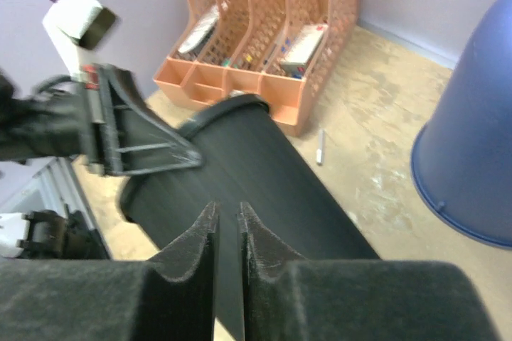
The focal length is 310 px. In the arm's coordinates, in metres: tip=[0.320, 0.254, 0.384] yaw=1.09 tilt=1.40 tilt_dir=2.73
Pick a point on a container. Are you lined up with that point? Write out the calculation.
Container: at (469, 150)
Going straight down, the gripper lands at: (318, 295)
Offset right in the image ≈ 0.192 m
Offset up in the image ≈ 0.118 m
Image right, in the arm's axes = (cos(yaw), sin(yaw)) = (cos(1.09), sin(1.09)) = (0.462, 0.887)
Image up, in the arm's axes = (-sin(yaw), cos(yaw)) = (-0.887, 0.462)
Move = offset right × image right + offset up × image up = 0.192 × (0.462, 0.887) + 0.118 × (-0.887, 0.462) = (-0.016, 0.225) m
Goal = tip + move = (0.320, 0.254) + (-0.016, 0.225) = (0.304, 0.479) m
Distance to move = √((-0.016)² + 0.225²) = 0.226 m
Lined up (within 0.02 m)? 0.226 ≥ 0.02, so no
